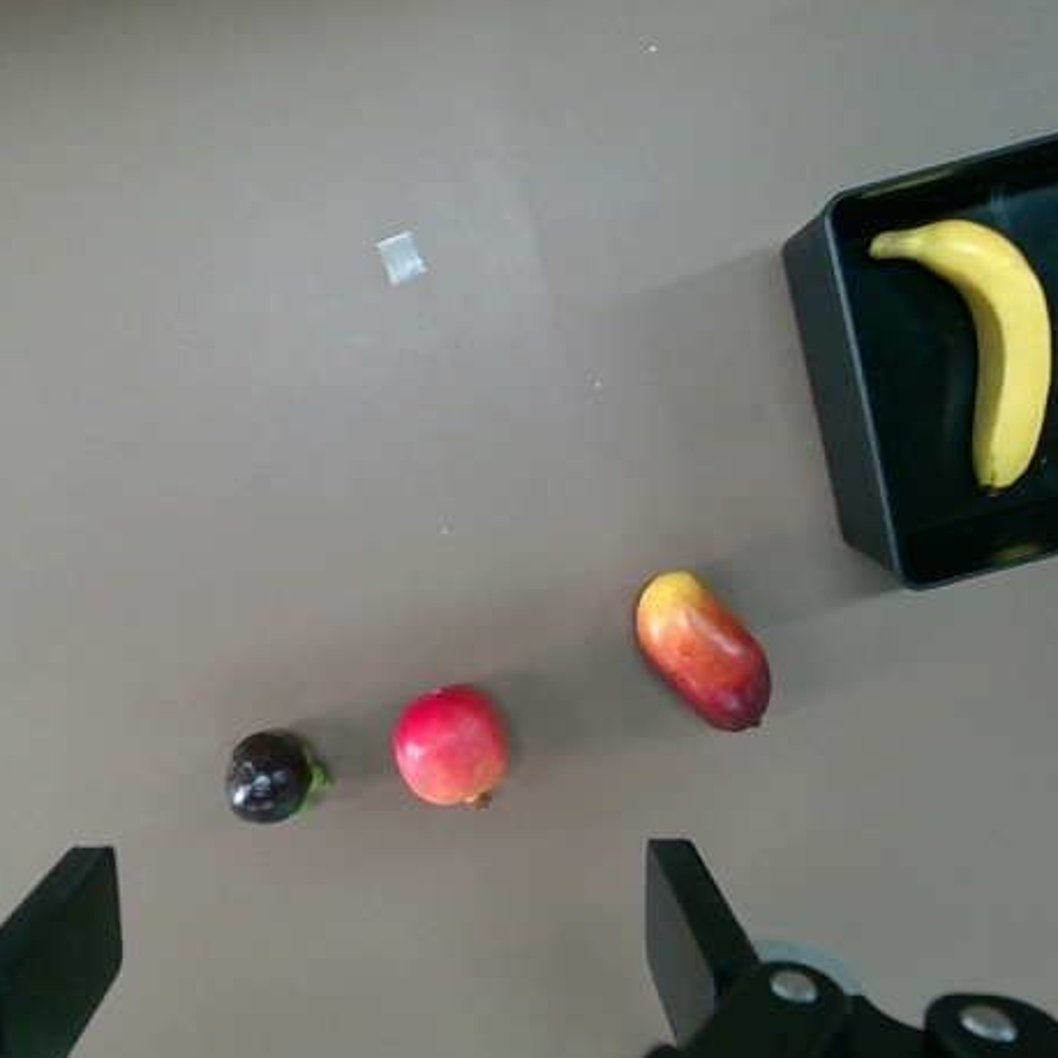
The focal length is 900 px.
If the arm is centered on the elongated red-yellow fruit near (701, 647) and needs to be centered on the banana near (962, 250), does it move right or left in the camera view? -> right
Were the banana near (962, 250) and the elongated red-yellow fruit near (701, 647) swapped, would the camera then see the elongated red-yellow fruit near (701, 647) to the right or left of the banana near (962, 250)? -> right
